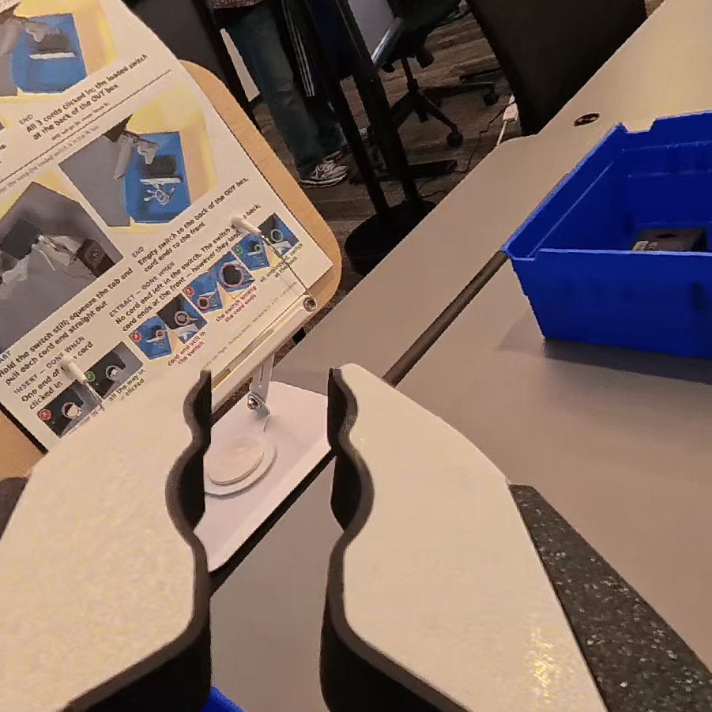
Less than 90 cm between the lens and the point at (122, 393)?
yes
